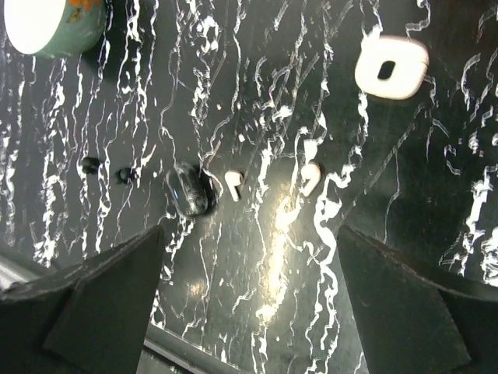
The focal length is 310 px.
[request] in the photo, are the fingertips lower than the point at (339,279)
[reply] nope
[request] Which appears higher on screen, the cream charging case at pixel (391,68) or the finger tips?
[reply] the cream charging case at pixel (391,68)
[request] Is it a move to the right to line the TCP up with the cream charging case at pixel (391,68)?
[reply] yep
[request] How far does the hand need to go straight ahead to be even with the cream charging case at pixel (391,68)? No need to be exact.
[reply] approx. 15 centimeters
